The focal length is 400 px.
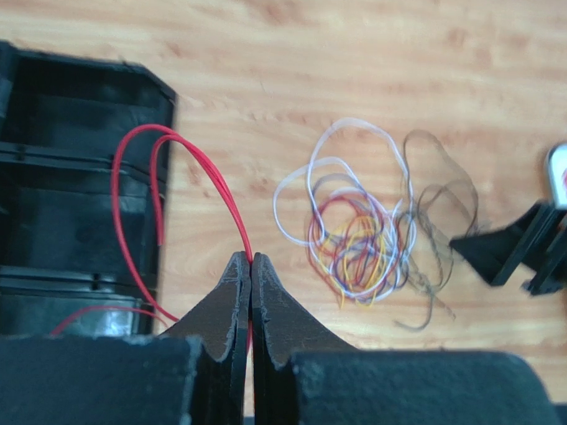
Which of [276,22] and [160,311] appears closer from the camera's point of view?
[160,311]

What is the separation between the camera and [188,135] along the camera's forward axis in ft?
1.69

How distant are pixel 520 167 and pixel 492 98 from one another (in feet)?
0.39

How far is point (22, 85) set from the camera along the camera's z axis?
0.43m

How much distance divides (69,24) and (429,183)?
537 mm

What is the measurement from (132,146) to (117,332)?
0.707 feet

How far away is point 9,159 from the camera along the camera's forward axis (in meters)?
0.38

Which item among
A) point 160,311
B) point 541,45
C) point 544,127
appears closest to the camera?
point 160,311

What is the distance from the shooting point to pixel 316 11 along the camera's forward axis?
61.8 centimetres

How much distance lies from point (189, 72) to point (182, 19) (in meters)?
0.09

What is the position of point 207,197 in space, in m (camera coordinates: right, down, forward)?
(-0.096, -0.019, 0.499)

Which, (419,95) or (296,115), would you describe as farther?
(419,95)

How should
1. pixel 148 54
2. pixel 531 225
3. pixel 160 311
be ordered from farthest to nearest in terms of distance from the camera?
pixel 148 54 → pixel 160 311 → pixel 531 225

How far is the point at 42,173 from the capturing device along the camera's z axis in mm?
405

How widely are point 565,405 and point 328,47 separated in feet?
1.91

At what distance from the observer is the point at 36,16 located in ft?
1.66

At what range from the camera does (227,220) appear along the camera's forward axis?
49.8cm

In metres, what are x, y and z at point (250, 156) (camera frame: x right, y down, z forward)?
(-0.044, -0.073, 0.529)

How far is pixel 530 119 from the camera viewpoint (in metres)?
0.67

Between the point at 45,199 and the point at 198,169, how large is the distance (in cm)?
18.2

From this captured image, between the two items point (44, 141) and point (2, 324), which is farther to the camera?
point (44, 141)

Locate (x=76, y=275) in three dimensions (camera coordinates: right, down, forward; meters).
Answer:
(-0.195, 0.059, 0.365)

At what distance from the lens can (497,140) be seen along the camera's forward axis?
63.7cm
